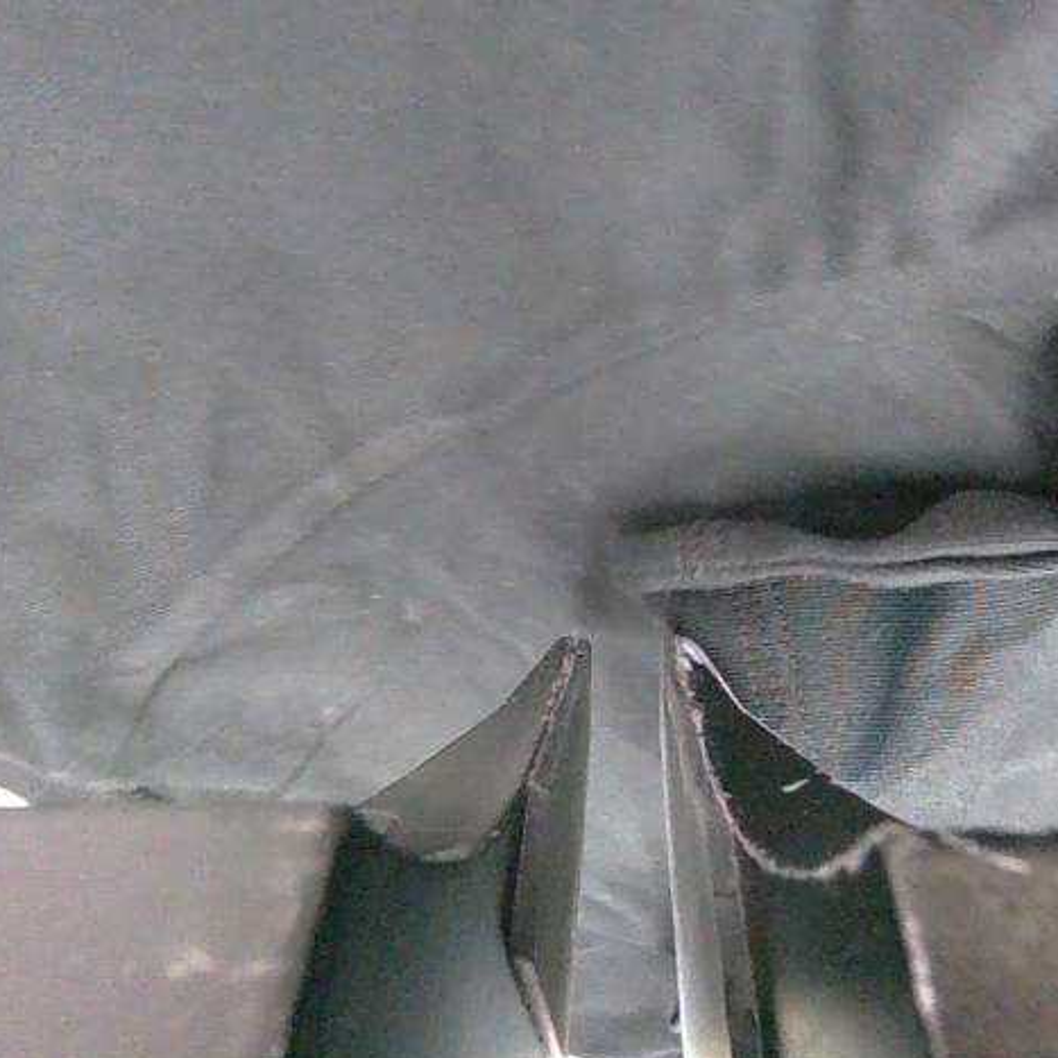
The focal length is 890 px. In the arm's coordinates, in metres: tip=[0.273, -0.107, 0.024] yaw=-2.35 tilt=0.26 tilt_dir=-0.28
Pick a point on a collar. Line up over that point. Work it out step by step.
Collar: at (900, 567)
Where the gripper would land: (628, 628)
Error right in the picture ≈ 0.042 m
Error up in the picture ≈ 0.024 m
Picture right, in the arm's axes = (cos(yaw), sin(yaw)) = (cos(-2.35), sin(-2.35)) = (-0.703, -0.711)
Picture up, in the arm's axes = (-sin(yaw), cos(yaw)) = (0.711, -0.703)
Move = error right × picture right + error up × picture up = 0.042 × (-0.703, -0.711) + 0.024 × (0.711, -0.703) = (-0.012, -0.047) m
Goal = tip + move = (0.273, -0.107) + (-0.012, -0.047) = (0.261, -0.154) m
Distance to move = √((-0.012)² + (-0.047)²) = 0.049 m
Lined up to begin with (within 0.02 m)? 0.049 ≥ 0.02, so no
